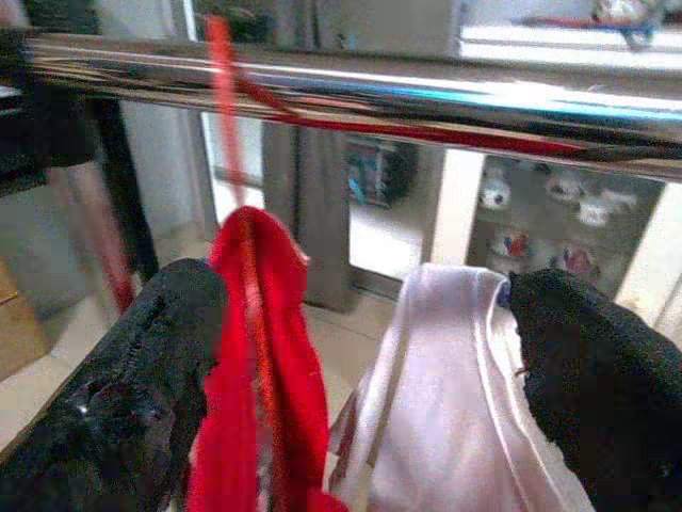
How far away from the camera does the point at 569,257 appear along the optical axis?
83.2cm

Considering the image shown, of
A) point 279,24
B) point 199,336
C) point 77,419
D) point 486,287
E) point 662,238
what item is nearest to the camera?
point 77,419

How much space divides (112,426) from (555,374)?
0.077m

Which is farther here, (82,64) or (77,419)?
(82,64)

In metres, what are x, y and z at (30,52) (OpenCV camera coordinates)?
(-0.121, -0.078, 0.166)

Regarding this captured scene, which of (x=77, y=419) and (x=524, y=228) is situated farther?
(x=524, y=228)

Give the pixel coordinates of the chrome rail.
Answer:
(426, 101)

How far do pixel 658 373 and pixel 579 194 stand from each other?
800mm

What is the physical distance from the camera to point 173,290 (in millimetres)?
81

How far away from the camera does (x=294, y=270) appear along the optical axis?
266 millimetres

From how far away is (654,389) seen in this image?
0.062 m

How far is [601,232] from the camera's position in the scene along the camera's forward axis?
2.532ft

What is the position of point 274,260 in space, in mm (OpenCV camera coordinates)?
(-41, 5, 262)

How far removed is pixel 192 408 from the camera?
0.073 meters

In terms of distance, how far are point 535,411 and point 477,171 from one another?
2.328 ft

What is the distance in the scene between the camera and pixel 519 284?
0.100 m

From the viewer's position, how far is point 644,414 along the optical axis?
0.211ft

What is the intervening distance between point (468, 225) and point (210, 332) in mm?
776

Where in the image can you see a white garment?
[448,428]
